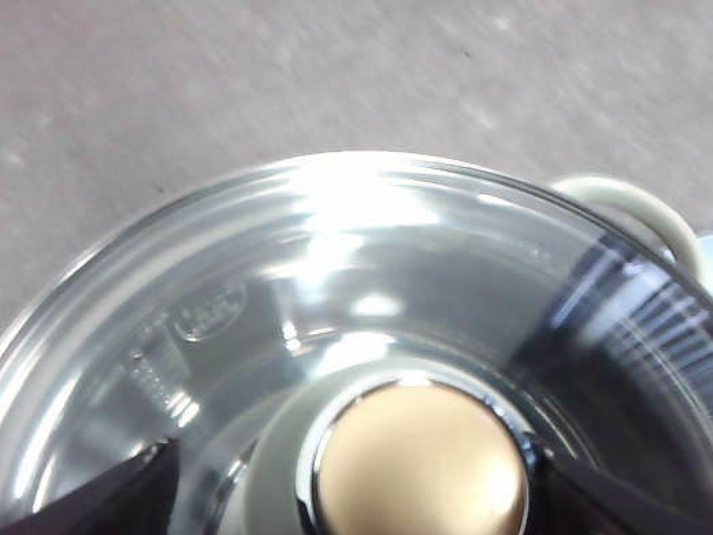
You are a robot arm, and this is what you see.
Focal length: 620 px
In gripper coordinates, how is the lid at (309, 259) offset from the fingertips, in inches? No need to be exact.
1 inch left, then 1 inch up, then 4 inches forward.

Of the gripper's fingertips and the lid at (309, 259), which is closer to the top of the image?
The lid at (309, 259) is nearer the top of the image than the gripper's fingertips.

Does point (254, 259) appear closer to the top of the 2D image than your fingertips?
Yes.

